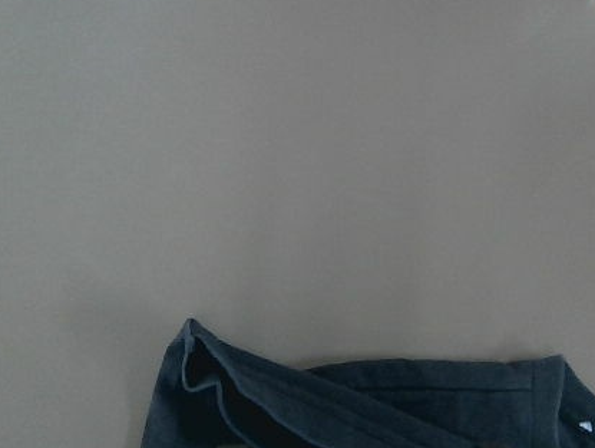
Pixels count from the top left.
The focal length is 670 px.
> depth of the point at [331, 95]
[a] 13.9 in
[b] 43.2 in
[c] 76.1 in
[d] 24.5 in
[a]
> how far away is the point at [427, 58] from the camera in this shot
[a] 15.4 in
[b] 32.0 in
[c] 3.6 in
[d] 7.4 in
[a]
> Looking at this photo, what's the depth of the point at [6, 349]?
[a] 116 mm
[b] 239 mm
[b]
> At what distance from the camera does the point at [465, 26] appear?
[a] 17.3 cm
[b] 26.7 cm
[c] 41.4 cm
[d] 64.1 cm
[c]
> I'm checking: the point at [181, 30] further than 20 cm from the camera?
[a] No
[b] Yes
[b]
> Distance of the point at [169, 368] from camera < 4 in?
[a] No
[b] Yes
[a]
